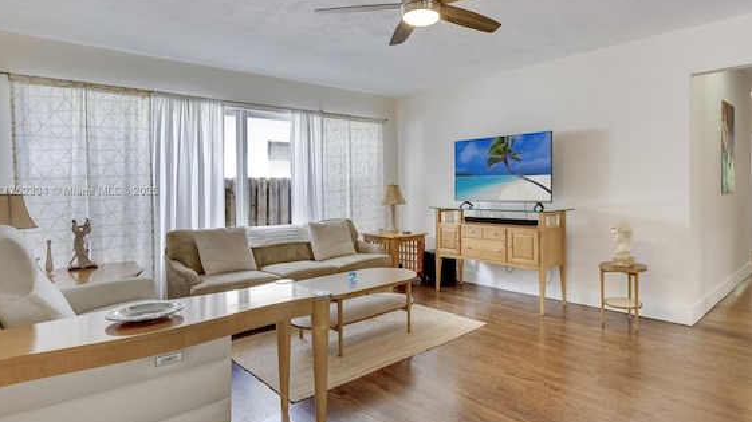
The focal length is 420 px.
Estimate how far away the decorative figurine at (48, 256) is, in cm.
335.0
